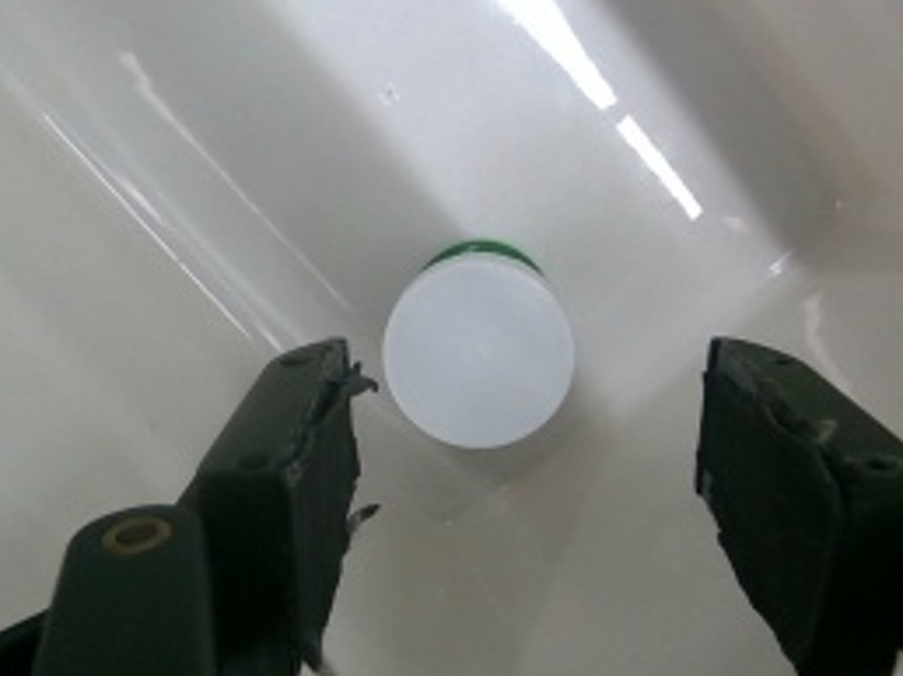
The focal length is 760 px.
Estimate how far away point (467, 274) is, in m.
0.153
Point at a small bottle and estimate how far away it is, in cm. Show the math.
Location: (481, 352)
Endpoints: (430, 260), (519, 439)
Size in pixels = √((519 - 430)² + (439 - 260)²) = 200 px
Real size ≈ 4.1 cm
Distance from the camera = focal length · real size / size in pixels = 760 · 4.1 / 200 = 15.6 cm
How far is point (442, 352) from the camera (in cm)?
15.6
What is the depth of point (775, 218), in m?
0.203
